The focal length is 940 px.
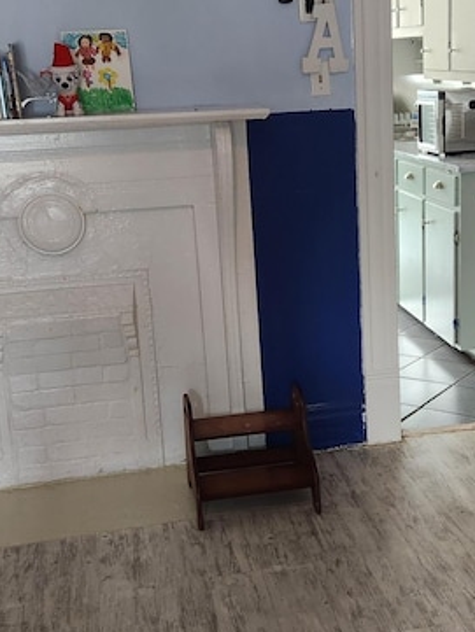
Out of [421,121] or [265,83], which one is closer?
[265,83]

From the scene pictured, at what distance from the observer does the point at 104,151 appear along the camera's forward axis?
316 centimetres

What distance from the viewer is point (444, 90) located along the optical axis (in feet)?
14.2

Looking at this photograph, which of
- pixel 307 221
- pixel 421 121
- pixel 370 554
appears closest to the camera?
pixel 370 554

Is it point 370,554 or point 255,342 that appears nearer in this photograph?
point 370,554

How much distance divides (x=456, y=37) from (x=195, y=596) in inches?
129

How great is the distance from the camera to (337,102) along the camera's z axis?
10.6ft

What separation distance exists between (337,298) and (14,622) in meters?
1.53

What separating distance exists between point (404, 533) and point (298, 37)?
66.3 inches

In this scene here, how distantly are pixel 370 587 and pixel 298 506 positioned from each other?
0.56 metres

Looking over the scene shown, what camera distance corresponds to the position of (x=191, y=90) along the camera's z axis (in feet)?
10.4

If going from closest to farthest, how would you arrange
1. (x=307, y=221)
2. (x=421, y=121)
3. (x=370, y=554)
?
(x=370, y=554)
(x=307, y=221)
(x=421, y=121)

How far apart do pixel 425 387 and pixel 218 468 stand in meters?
1.22

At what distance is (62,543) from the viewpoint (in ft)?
10.00

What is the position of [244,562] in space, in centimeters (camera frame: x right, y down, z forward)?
(3, 74, 285)

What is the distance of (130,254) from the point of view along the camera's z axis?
328cm

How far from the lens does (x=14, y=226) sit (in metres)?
3.21

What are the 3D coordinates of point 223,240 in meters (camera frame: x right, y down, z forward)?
(-0.04, -0.26, 3.28)

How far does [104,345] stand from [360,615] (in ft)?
4.36

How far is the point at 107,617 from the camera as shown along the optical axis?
8.65ft

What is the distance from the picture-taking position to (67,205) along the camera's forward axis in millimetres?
3183

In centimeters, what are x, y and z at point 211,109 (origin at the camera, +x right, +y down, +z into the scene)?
(-8, -69, 312)

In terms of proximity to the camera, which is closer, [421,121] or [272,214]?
[272,214]
